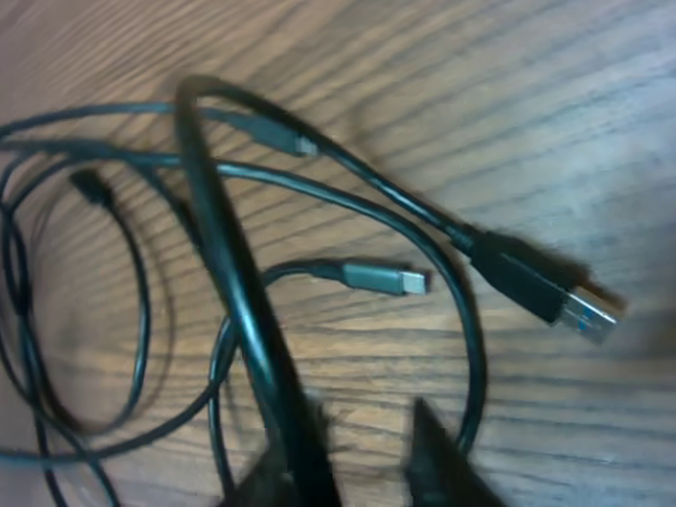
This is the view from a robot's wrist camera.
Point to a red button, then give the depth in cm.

Not found.

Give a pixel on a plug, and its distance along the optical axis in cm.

<555, 293>, 11.6 cm

